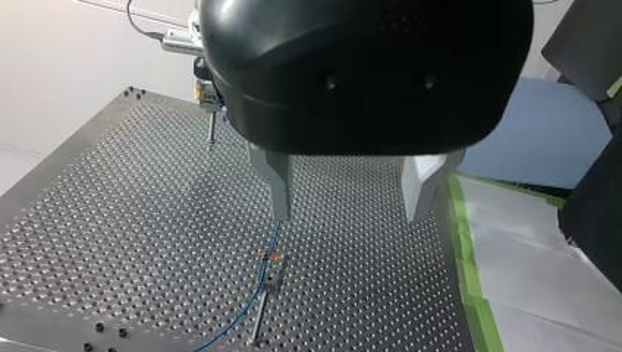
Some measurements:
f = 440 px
Measured from the camera, the farther of the post at pixel <260, 313> and the point at <84, 53> is the point at <84, 53>.
Relative to the camera, the point at <77, 34> sits at a depth of 151.6 centimeters.
The straight-line distance between the post at pixel <260, 313> and the point at <498, 305> is 44.3 centimeters.
